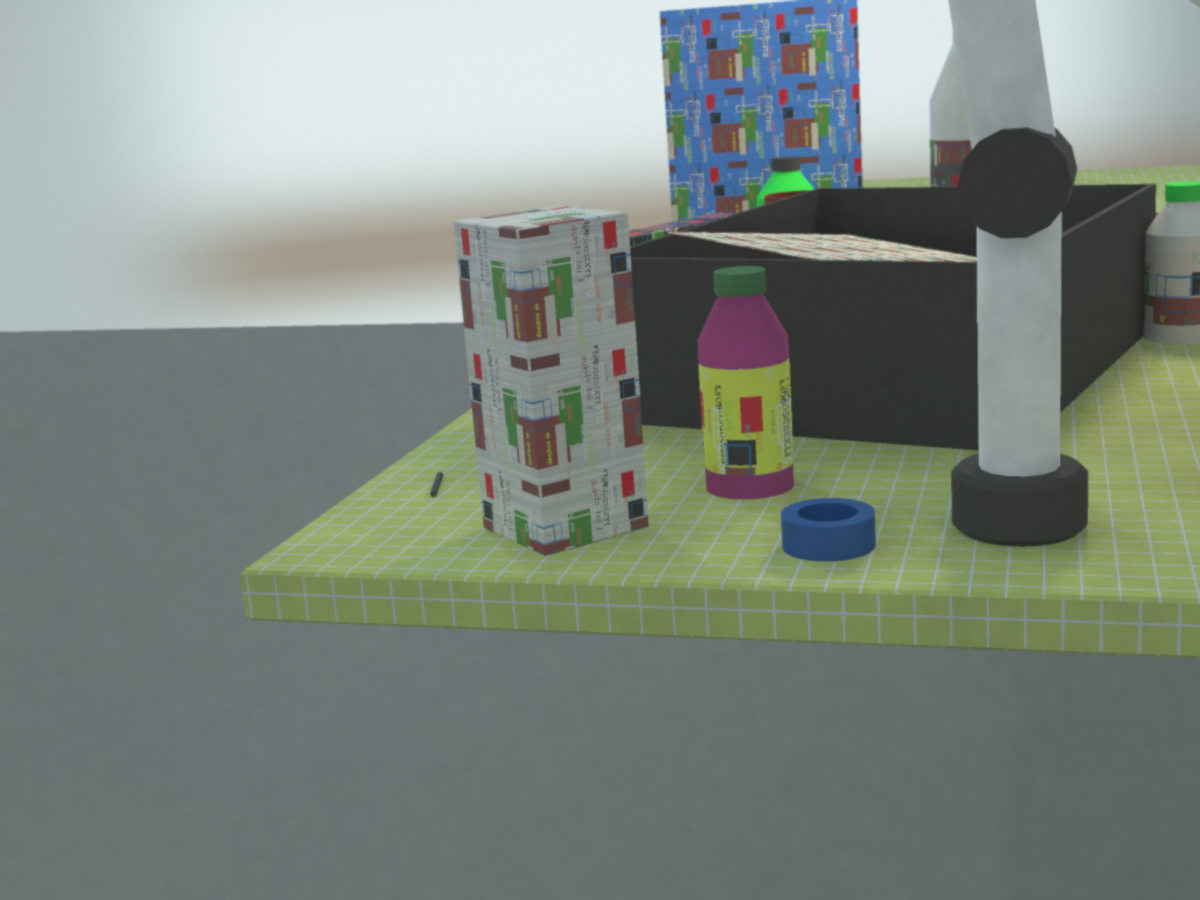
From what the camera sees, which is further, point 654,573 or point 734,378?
point 734,378

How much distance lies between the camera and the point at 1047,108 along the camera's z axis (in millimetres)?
755

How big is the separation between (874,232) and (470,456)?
51.8cm

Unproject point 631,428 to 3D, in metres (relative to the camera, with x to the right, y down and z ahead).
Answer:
(0.018, -0.012, 0.850)

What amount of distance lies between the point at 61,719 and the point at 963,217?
77.23 inches

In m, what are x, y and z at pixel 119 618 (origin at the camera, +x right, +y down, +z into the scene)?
(-0.990, 0.347, 3.149)

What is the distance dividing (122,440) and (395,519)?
395.8cm

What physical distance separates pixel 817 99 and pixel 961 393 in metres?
0.769

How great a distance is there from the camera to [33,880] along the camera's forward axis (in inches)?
84.72

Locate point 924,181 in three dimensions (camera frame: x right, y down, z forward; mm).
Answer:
(527, -436, 2480)

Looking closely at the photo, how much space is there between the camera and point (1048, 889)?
1944 mm

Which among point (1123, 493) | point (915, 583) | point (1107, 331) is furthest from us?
point (1107, 331)

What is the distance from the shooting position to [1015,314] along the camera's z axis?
0.774 metres

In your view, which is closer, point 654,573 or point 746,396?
point 654,573

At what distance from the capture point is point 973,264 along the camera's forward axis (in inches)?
37.00

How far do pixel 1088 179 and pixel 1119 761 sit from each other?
87.8cm

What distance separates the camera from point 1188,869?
6.445 ft

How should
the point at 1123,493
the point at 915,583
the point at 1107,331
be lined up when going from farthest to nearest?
the point at 1107,331, the point at 1123,493, the point at 915,583

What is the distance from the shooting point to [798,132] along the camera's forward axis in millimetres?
1665

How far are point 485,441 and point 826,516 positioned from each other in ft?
0.641

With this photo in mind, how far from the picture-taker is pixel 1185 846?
6.619 feet

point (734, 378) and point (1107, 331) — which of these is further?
point (1107, 331)

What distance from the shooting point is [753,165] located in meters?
1.678
